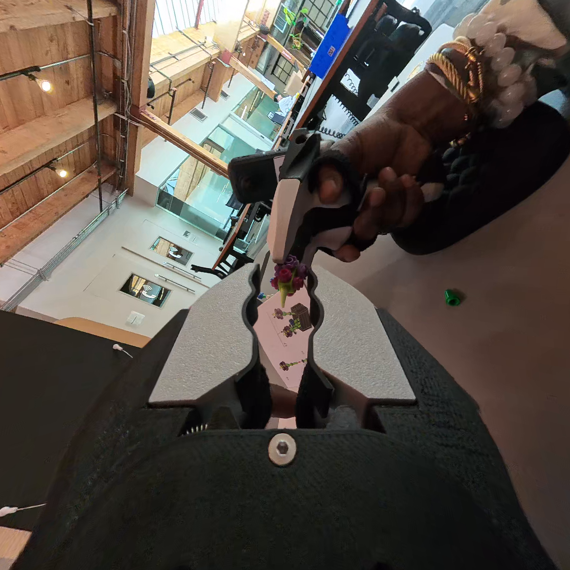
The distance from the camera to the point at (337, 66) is 127 centimeters.
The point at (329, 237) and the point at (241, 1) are 739 centimeters apart.
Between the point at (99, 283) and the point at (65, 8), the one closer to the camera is the point at (65, 8).
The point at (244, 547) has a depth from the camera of 4 centimeters.
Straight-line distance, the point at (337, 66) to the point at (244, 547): 174 centimeters.
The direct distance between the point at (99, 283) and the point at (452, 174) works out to 533 centimeters.
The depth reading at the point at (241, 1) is 482 centimeters.
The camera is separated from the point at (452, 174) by 20 centimeters.
